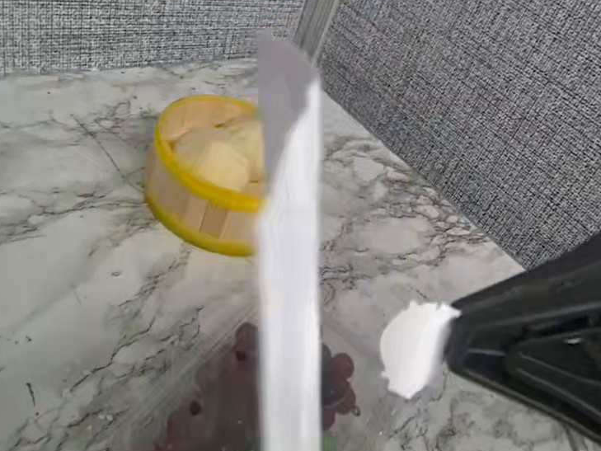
**camera to the small white scrap distance pls
Give it in centimetres.**
Approximately 12.5 cm

**What's the actual width across the small white scrap, in centimetres?**
Approximately 1.4 cm

